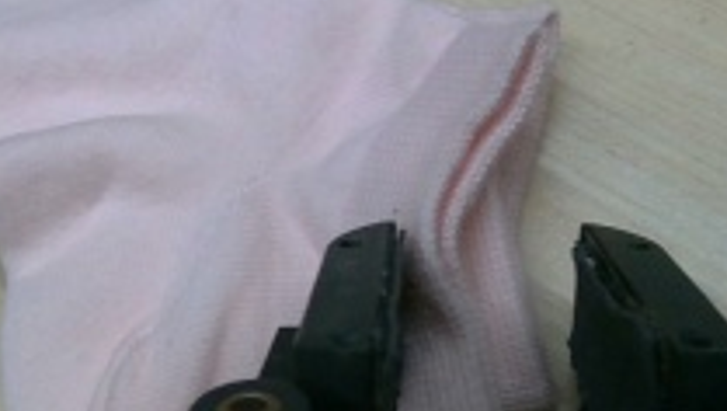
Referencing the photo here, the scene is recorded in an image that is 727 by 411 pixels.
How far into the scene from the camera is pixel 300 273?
101mm

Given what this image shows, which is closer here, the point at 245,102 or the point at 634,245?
the point at 634,245

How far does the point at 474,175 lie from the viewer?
0.320 feet

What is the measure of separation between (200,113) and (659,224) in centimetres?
7.5

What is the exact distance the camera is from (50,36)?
0.454ft

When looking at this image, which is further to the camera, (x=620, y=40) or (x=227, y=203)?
(x=620, y=40)

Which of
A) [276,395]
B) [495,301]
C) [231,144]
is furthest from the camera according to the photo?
[231,144]

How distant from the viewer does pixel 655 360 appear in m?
0.068

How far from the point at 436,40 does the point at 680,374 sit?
0.068 metres

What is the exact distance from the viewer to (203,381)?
0.098 m

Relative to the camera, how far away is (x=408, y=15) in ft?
0.404

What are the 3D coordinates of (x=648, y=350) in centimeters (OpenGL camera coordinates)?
(2.7, -1.4, -6.9)

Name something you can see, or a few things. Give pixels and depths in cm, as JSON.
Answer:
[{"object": "ribbed cuff", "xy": [481, 276], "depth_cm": 9.6}]

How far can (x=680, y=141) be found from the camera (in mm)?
120

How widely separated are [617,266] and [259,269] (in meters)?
0.047

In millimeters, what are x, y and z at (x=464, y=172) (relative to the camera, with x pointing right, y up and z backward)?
(13, 4, -98)

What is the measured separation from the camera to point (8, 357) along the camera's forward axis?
0.114m

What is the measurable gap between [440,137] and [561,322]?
0.095 ft
